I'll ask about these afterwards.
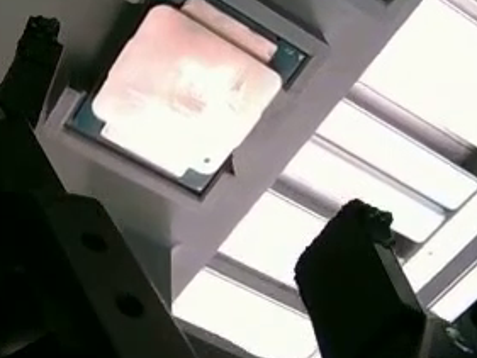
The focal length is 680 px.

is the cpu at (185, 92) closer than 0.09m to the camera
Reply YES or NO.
NO

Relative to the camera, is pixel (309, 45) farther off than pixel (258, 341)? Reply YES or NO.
NO

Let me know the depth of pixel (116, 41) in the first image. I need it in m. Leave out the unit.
0.193

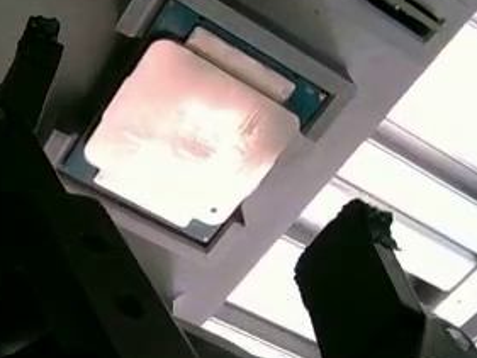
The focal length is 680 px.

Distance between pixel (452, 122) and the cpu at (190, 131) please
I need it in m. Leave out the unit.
0.077

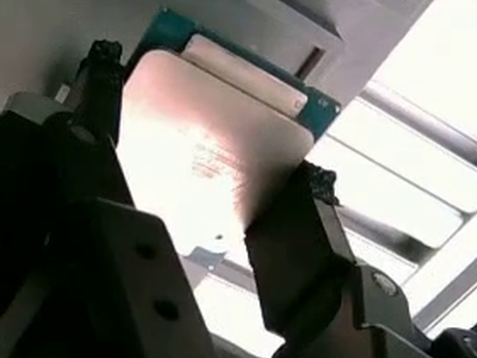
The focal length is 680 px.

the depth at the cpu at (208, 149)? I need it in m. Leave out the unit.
0.144

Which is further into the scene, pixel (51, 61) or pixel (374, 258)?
pixel (374, 258)

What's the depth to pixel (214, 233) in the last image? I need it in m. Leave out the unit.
0.156

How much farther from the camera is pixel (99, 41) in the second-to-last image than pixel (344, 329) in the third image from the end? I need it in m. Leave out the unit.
0.031

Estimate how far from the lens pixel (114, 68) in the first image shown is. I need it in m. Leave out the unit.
0.183

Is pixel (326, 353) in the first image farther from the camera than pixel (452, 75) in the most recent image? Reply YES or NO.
NO

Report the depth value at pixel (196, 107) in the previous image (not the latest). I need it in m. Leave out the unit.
0.162

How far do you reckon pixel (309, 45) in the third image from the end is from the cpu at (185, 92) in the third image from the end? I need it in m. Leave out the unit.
0.036

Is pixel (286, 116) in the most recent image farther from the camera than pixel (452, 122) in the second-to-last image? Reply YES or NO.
NO

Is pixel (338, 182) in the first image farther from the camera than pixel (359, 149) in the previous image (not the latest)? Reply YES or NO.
YES

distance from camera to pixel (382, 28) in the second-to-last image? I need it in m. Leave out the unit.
0.148

